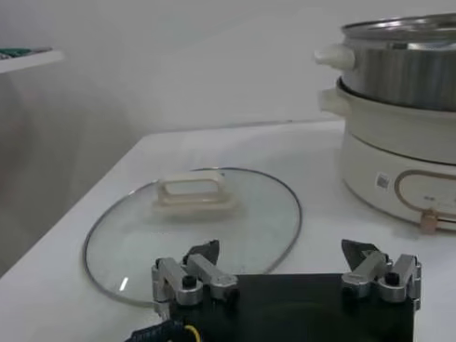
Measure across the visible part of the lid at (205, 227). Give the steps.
Real size: about 27.9 cm
Endpoints: (83, 262), (297, 202)
Size in pixels = sqrt((297 - 83)^2 + (262 - 202)^2) = 222 px
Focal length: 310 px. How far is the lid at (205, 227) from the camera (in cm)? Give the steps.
Distance from the camera = focal length * real size / size in pixels = 310 * 27.9 / 222 = 39.0 cm
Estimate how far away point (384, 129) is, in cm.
34.0
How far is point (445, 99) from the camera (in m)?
0.28
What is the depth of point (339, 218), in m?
0.40
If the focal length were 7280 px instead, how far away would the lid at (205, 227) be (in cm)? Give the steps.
Distance from the camera = focal length * real size / size in pixels = 7280 * 27.9 / 222 = 914.9 cm
